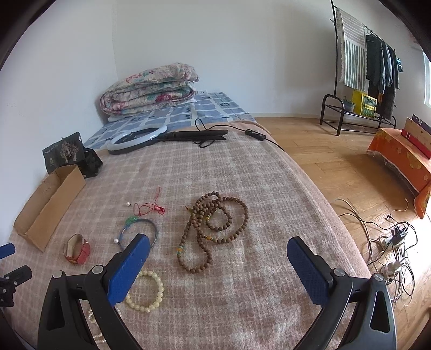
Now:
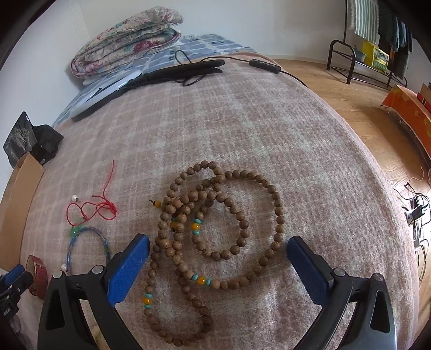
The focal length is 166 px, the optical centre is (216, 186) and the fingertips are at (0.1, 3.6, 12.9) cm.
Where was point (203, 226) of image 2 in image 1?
[211, 219]
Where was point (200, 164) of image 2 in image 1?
[211, 193]
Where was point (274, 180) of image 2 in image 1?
[245, 202]
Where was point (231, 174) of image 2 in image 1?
[225, 198]
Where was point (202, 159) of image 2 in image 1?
[212, 191]
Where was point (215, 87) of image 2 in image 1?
[221, 151]
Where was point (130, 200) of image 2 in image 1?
[172, 207]
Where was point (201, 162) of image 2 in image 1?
[211, 192]
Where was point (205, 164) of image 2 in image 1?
[213, 193]
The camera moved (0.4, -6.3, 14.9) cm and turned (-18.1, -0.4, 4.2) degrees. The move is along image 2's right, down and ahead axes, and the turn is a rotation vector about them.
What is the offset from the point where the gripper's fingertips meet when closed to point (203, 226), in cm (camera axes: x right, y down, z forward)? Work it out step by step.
Match in image 1: (211, 219)
Lens distortion: small
With the camera's turn undone = (211, 219) rotated by (18.1, 0.4, -4.2) degrees = (213, 166)
Parallax in y = 166 − 226 = -60 px
Pixels from centre = 166 − 186 = -20 px
Depth = (focal length × move down − pixels from centre × move ahead) ÷ parallax = (166 × (-6.3) − (-20) × 14.9) ÷ (-60) = (-1045.8 − (-298)) ÷ (-60) = -747.8 ÷ (-60) = 12.5 cm
Right of the camera = (x − centre x) × depth ÷ focal length = (203 − 216) × 12.5 ÷ 166 = -1.0 cm
Down from the camera = (y − centre y) × depth ÷ focal length = (226 − 186) × 12.5 ÷ 166 = 3.0 cm
From the fingertips = (right, down, depth) − fingertips = (-1.0, 3.0, 12.5) − (0.1, 3.6, 12.9) = (-1.1, -0.6, -0.4) cm
Between the fingers? yes
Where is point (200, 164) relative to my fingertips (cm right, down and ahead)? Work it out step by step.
Match in image 1: (211, 193)
Lens distortion: small
With the camera's turn undone = (211, 193) rotated by (18.1, 0.4, -4.2) degrees = (211, 140)
Parallax in y = 140 − 164 = -24 px
Pixels from centre = 140 − 186 = -46 px
Depth = (focal length × move down − pixels from centre × move ahead) ÷ parallax = (166 × (-6.3) − (-46) × 14.9) ÷ (-24) = (-1045.8 − (-685.4)) ÷ (-24) = -360.4 ÷ (-24) = 15.0 cm
Right of the camera = (x − centre x) × depth ÷ focal length = (200 − 216) × 15.0 ÷ 166 = -1.4 cm
Down from the camera = (y − centre y) × depth ÷ focal length = (164 − 186) × 15.0 ÷ 166 = -2.0 cm
From the fingertips = (right, down, depth) − fingertips = (-1.4, -2.0, 15.0) − (0.1, 3.6, 12.9) = (-1.5, -5.6, 2.1) cm
Between the fingers? no
